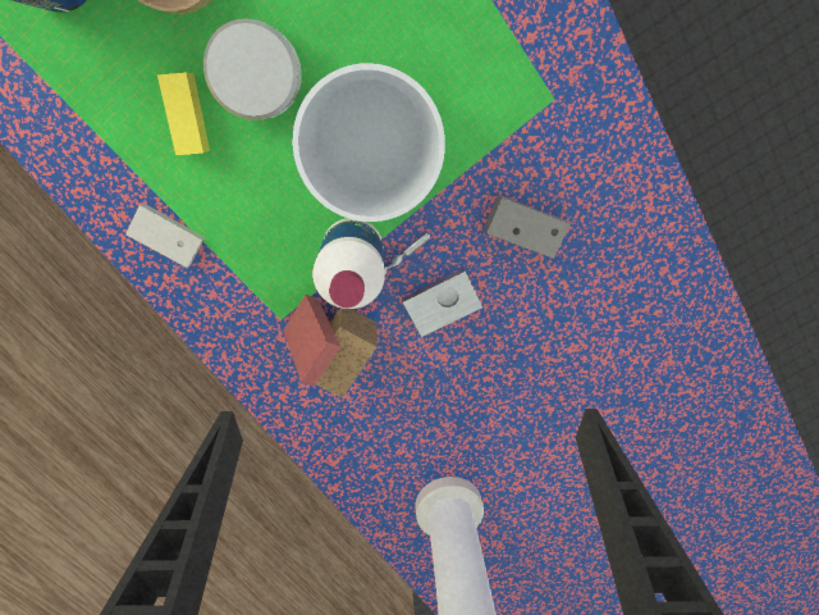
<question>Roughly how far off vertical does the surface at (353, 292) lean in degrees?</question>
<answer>90</answer>
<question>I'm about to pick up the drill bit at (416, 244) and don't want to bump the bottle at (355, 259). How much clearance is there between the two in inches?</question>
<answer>0.2</answer>
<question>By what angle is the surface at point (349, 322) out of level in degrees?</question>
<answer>90</answer>
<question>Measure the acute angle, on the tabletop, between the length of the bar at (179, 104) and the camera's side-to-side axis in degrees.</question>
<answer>85</answer>
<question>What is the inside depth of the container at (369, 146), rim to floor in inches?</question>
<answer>4.1</answer>
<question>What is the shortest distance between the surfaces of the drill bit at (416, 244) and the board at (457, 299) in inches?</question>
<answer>1.4</answer>
